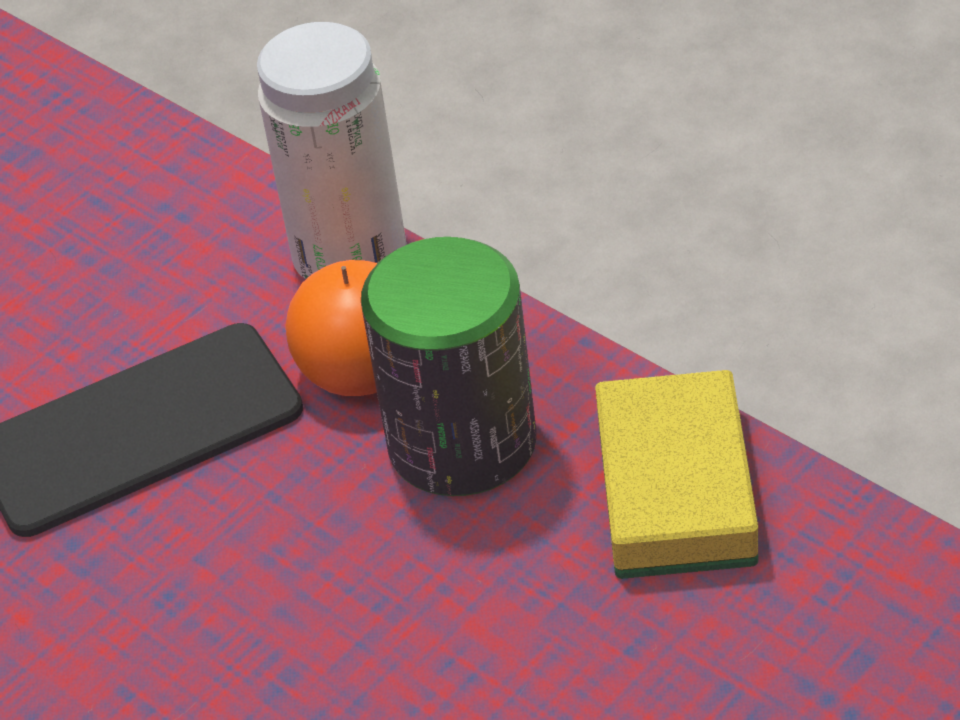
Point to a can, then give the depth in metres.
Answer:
(450,364), 1.070 metres

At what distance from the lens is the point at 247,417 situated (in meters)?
1.179

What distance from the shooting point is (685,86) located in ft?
7.661

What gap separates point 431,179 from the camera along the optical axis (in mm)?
2274

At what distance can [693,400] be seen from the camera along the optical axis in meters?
1.132

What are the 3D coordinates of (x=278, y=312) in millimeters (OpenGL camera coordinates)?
(-106, 25, -1242)

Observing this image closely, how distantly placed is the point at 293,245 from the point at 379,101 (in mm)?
102

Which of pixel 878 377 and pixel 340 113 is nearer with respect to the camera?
pixel 340 113

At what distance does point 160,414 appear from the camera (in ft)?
3.893

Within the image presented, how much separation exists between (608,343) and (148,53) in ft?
4.438

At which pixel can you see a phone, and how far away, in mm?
(140, 427), 1182 mm

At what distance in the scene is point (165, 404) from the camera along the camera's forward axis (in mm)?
1191

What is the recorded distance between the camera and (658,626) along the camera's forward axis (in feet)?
3.527

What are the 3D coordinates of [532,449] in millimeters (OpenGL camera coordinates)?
(26, -44, -1149)

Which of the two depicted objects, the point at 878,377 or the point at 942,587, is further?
the point at 878,377

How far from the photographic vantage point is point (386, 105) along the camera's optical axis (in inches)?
92.84

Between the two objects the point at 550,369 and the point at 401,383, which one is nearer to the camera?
the point at 401,383

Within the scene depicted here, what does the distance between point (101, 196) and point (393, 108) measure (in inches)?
41.47

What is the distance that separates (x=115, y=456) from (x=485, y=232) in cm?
107.5
